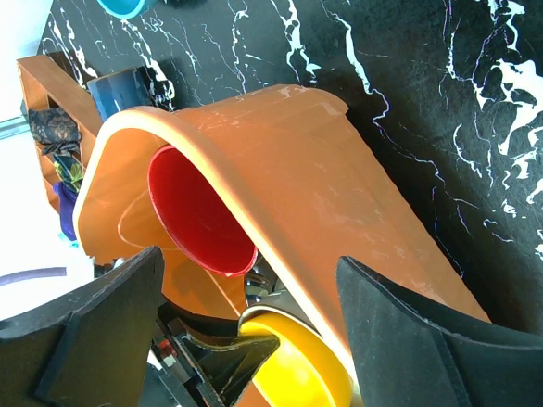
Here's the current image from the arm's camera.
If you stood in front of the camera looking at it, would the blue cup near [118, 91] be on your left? No.
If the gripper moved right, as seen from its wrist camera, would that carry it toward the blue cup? No.
